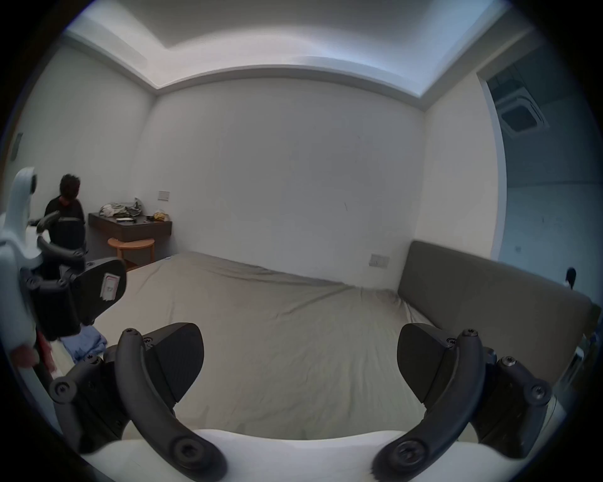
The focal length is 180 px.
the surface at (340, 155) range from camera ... 1.34 meters
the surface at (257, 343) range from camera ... 0.61 meters
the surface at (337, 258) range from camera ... 1.46 meters
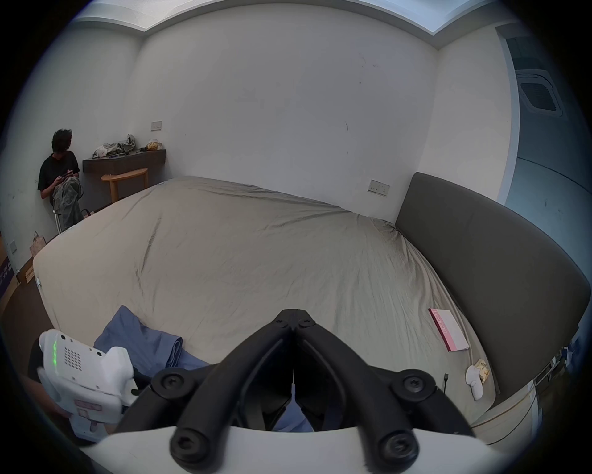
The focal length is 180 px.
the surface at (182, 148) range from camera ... 1.27 meters
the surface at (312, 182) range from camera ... 1.34 meters
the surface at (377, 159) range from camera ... 1.19 meters
